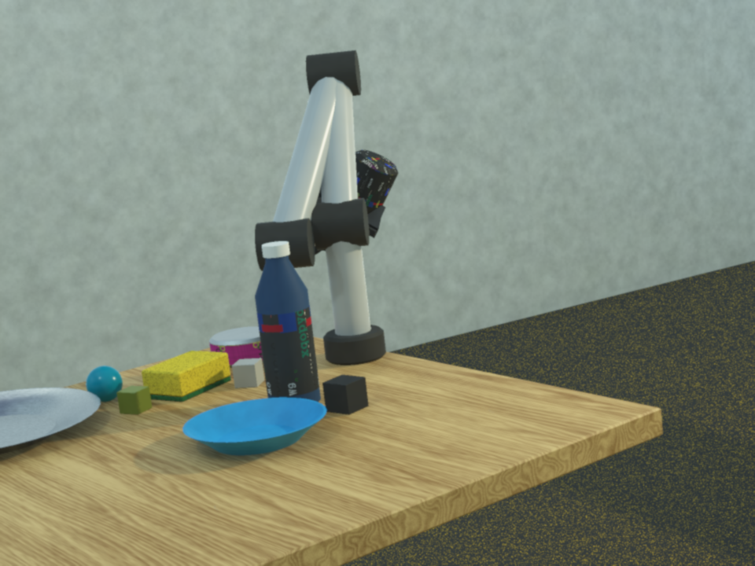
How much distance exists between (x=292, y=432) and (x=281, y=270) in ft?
0.735

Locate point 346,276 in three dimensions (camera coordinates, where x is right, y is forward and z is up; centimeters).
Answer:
(-3.8, 168.6, 0.8)

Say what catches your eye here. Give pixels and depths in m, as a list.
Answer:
- ball [104, 383]: 1.629 m

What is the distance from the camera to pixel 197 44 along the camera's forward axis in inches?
171.80

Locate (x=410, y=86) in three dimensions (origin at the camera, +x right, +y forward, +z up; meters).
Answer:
(0.114, 4.777, 0.686)

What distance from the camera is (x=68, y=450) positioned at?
1471mm

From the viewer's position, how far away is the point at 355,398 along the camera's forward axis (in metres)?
1.492

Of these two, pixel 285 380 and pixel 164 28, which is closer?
pixel 285 380

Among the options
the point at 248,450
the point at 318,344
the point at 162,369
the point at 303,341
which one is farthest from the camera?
the point at 318,344

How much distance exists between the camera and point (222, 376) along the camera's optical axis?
167.2 cm

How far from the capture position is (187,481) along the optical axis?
52.16 inches

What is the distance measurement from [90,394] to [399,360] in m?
0.376

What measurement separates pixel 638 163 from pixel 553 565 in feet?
8.989

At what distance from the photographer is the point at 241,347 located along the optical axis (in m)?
1.737

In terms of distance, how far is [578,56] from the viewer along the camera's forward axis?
5.128 metres

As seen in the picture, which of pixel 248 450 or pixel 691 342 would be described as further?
pixel 691 342

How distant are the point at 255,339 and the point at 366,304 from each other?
15.3 centimetres

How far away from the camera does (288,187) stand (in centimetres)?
167.5
